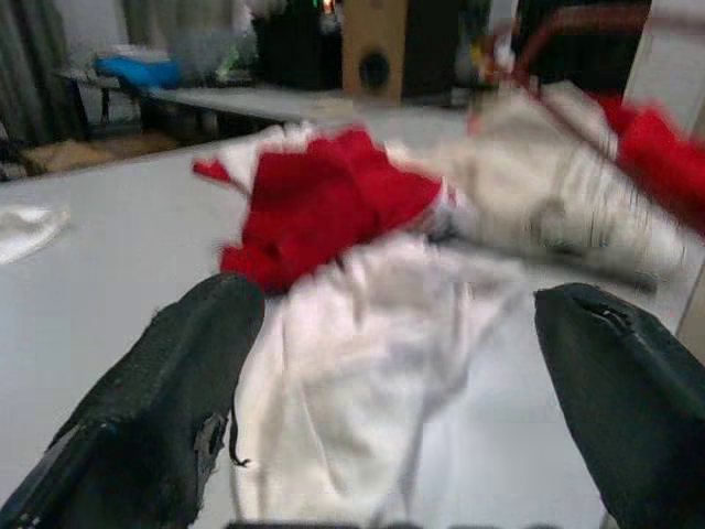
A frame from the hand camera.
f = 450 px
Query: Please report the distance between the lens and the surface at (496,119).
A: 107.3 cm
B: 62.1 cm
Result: B
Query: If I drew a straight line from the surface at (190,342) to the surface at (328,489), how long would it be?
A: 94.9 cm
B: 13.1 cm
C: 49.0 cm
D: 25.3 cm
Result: B
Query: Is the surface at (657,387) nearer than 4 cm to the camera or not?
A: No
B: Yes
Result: A
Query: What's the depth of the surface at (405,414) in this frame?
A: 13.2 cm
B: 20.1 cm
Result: B
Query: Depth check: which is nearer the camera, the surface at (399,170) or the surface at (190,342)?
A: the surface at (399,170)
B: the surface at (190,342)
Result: B
